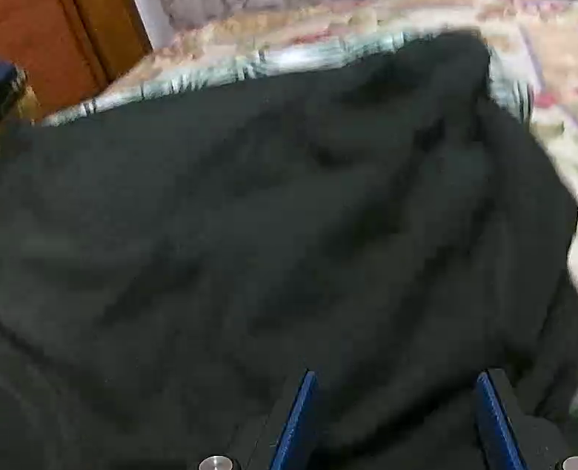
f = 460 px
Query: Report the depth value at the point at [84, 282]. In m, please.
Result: 0.213 metres
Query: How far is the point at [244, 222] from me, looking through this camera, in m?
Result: 0.210 metres
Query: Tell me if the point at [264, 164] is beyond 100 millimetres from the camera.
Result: yep
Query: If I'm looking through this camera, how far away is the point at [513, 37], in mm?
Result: 900 millimetres
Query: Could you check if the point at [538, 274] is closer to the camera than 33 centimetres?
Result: yep
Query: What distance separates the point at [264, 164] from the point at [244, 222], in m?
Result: 0.039 metres
